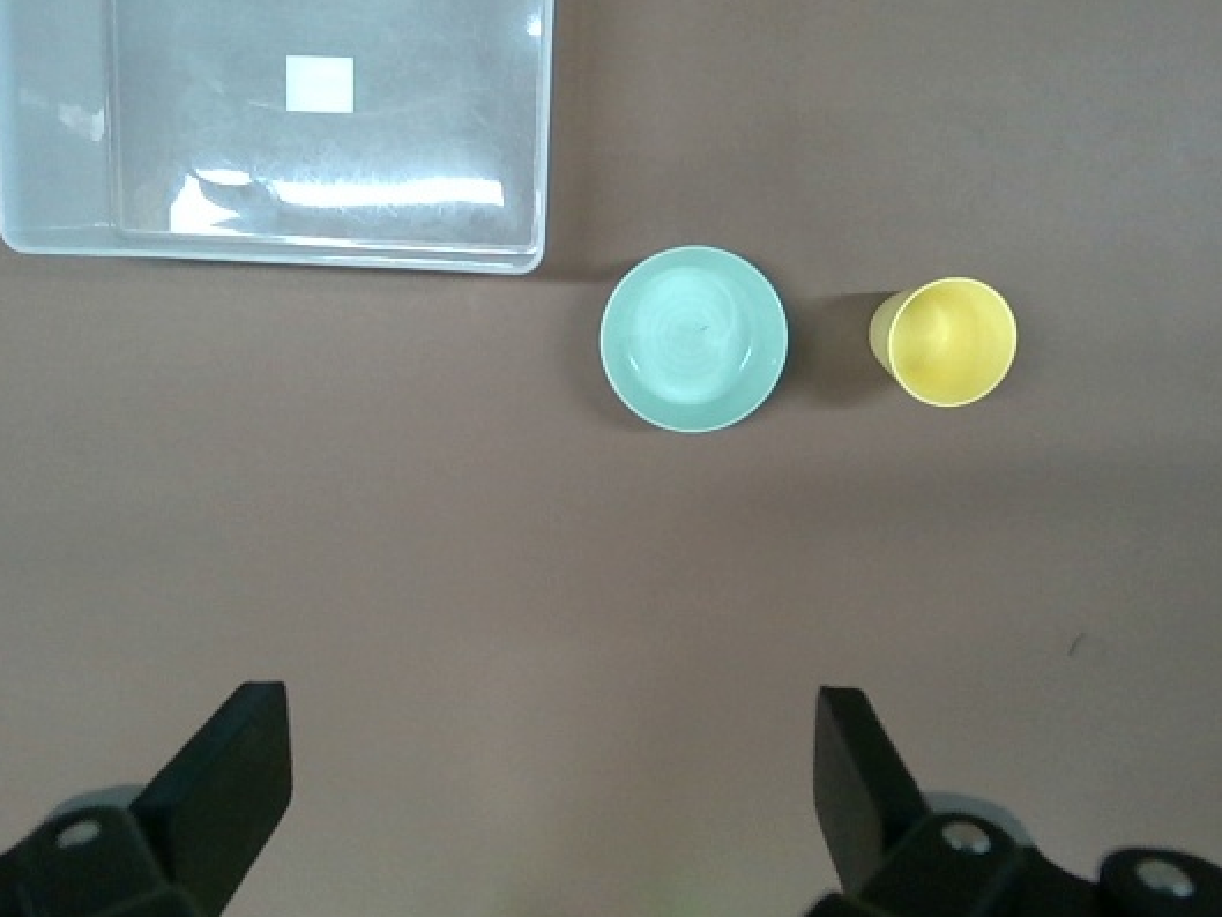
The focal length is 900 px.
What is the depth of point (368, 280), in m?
0.62
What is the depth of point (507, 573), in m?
0.65
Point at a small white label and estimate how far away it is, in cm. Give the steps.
Pixel: (319, 81)
Edge pixels: (287, 84), (352, 84)
Apparent size = 352 - 287 = 65 px
Actual size ~ 4.4 cm
Distance from the camera = focal length * actual size / apparent size = 900 * 4.4 / 65 = 60.9 cm
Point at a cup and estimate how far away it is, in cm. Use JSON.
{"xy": [941, 336], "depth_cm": 60.9}
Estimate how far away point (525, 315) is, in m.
0.62
